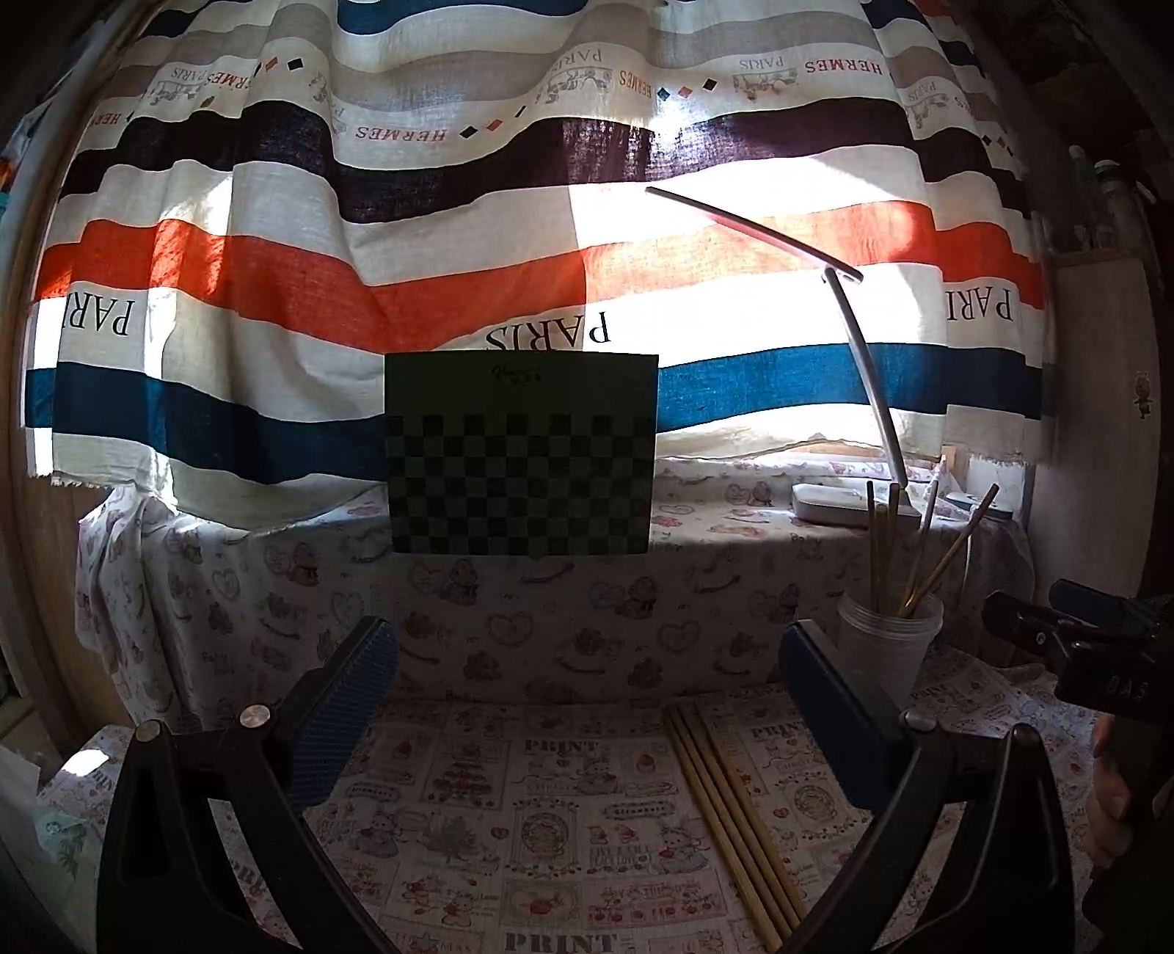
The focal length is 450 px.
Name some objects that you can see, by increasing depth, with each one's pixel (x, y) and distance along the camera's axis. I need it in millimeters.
- wooden stick: [732, 777]; 249 mm
- translucent plastic cup: [890, 650]; 272 mm
- dark green checkered board: [489, 453]; 276 mm

